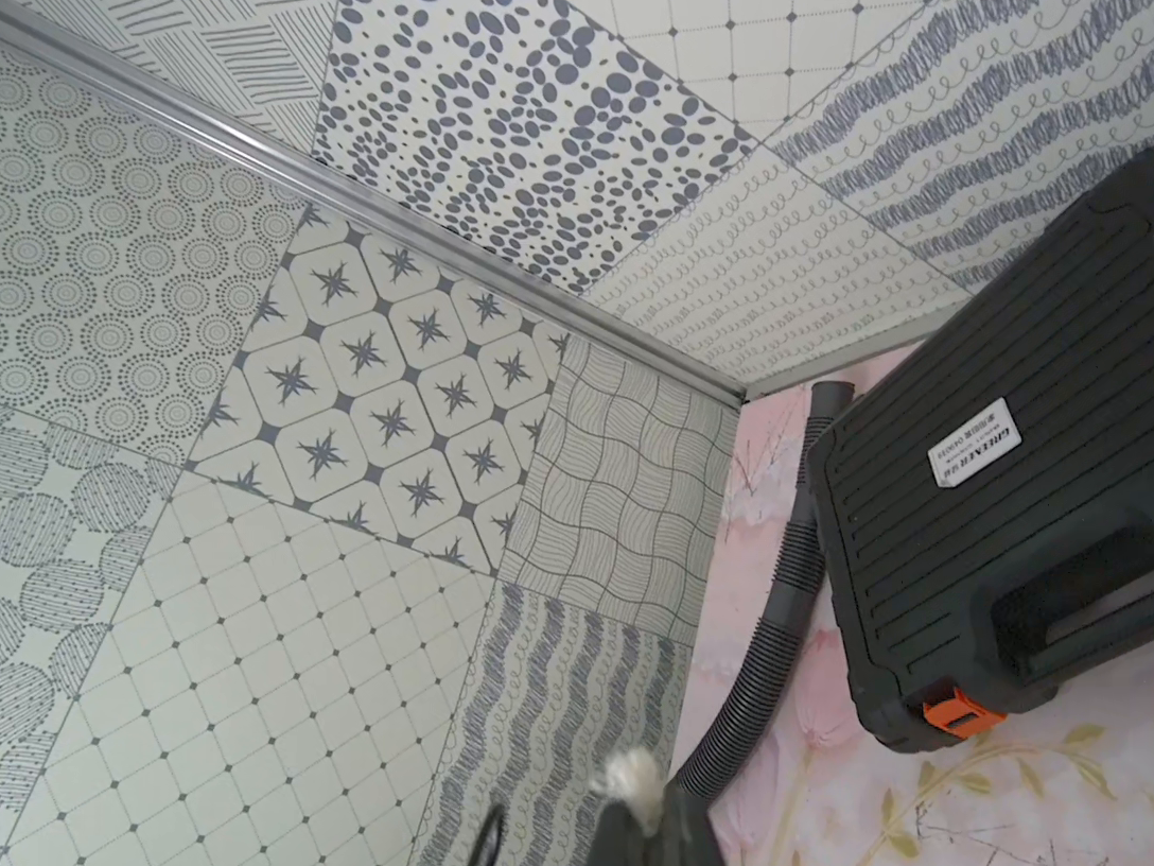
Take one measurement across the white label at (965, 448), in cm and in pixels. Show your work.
True size ≈ 6.6 cm
Endpoints: (933, 469), (1012, 420)
Size in pixels = sqrt((1012 - 933)^2 + (469 - 420)^2) = 93 px
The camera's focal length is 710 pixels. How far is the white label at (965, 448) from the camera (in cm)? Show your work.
Depth = focal length * true size / size in pixels = 710 * 6.6 / 93 = 50.4 cm
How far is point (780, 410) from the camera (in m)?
0.915
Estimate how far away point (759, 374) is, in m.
0.997
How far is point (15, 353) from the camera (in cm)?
66.1
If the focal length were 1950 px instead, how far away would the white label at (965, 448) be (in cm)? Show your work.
Depth = focal length * true size / size in pixels = 1950 * 6.6 / 93 = 138.4 cm
